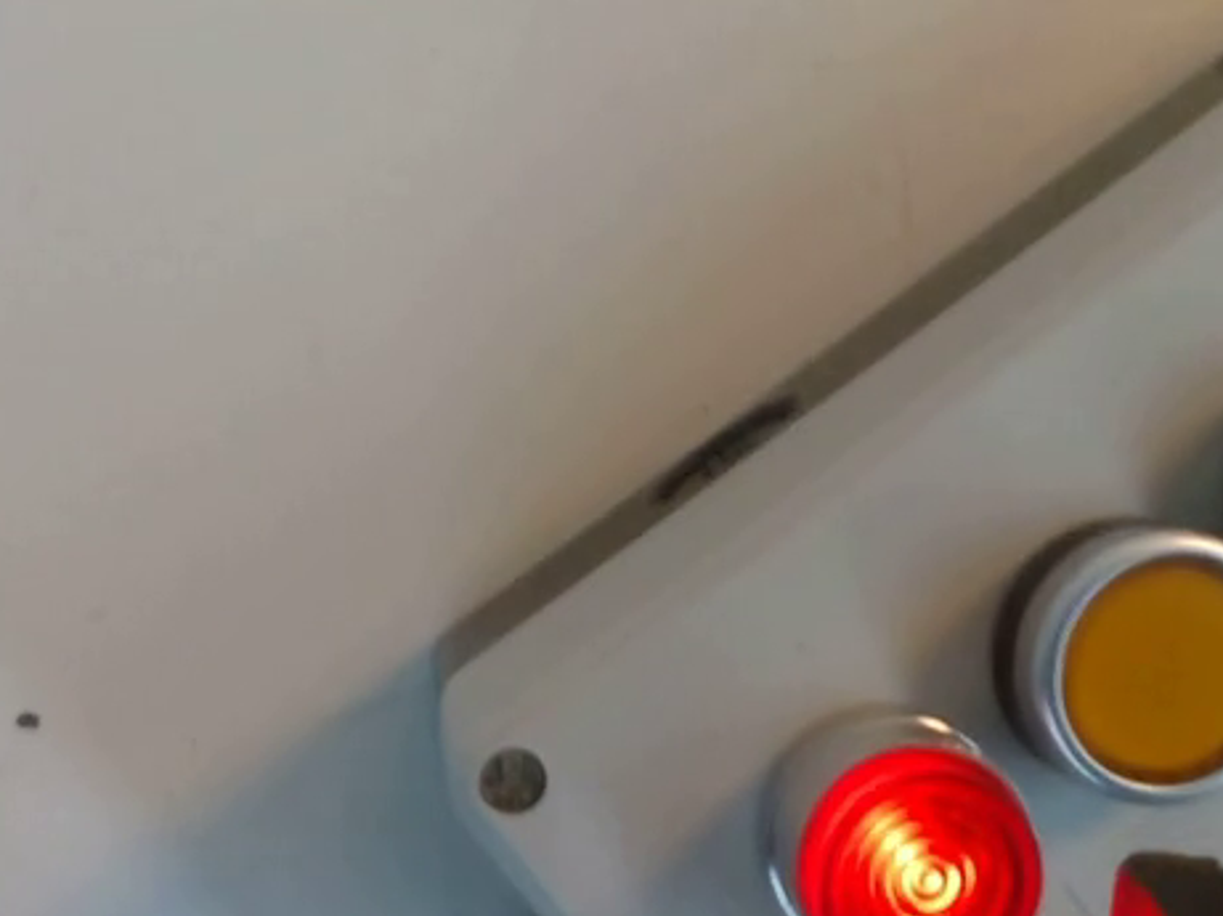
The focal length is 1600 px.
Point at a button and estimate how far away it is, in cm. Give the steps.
Location: (1147, 646)
Opposite edges: (1146, 527), (1146, 800)
Span in the image = 800 - 527 = 273 px
Physical span ≈ 2.8 cm
Depth = focal length · physical span / span in the image = 1600 · 2.8 / 273 = 16.4 cm
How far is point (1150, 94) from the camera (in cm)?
22.9
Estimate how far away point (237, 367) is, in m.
0.22
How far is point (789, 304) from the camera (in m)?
0.23
